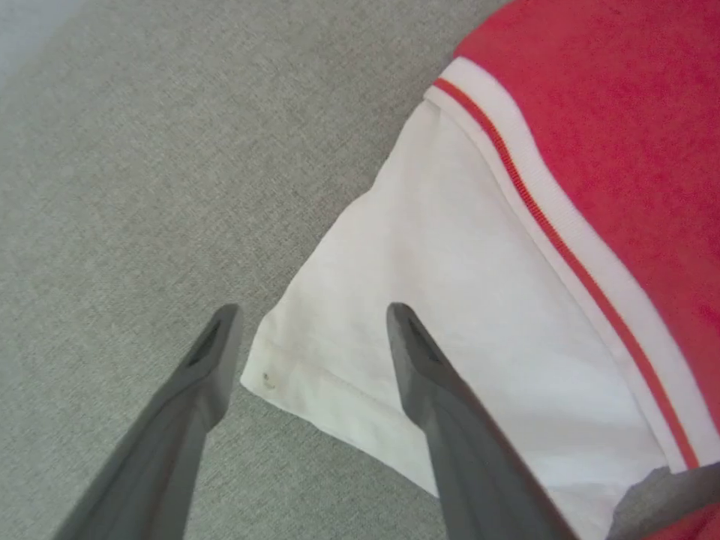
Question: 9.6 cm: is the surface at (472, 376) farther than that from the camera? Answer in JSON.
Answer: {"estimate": true}

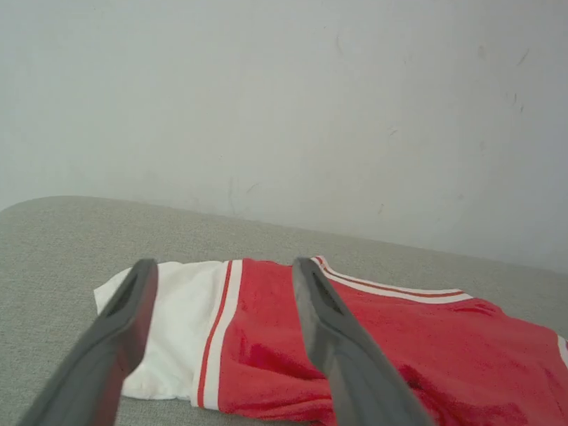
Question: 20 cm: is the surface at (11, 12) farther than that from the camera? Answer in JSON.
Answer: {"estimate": true}

